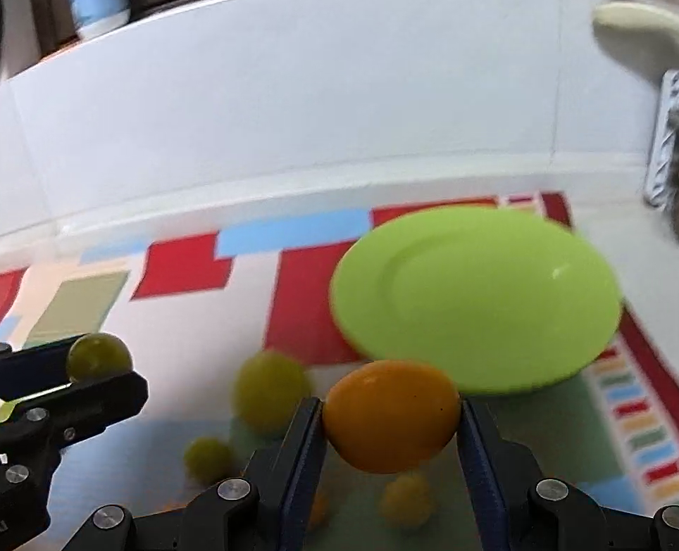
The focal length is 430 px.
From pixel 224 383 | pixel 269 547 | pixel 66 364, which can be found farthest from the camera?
pixel 224 383

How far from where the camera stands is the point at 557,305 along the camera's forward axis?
291mm

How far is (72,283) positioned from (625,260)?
58.0cm

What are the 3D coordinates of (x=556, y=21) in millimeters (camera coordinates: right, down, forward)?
(200, -250, 328)

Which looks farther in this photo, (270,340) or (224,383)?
(270,340)

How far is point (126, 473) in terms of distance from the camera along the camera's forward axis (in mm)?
235

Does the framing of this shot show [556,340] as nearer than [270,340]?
Yes

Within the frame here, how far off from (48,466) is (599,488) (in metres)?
0.245

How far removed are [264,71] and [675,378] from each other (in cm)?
42.3

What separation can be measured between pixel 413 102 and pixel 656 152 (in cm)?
27.2

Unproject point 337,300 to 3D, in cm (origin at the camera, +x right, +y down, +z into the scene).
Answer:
(-0.2, 1.8, 31.5)

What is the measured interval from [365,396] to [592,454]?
178 millimetres

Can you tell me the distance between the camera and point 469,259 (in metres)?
0.357

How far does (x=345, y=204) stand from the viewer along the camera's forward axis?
1.410 feet

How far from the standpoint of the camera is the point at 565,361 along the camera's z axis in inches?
9.35

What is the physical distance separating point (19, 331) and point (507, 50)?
0.578m

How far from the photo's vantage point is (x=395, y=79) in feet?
1.229

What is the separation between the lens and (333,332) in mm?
316

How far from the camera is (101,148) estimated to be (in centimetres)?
40.8

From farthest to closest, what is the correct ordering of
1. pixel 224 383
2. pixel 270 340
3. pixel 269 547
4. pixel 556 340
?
1. pixel 270 340
2. pixel 224 383
3. pixel 556 340
4. pixel 269 547

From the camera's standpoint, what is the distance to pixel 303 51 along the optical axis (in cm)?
36.0

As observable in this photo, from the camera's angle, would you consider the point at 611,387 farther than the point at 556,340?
No

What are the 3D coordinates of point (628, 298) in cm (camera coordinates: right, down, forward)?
(23.5, 1.7, 29.8)
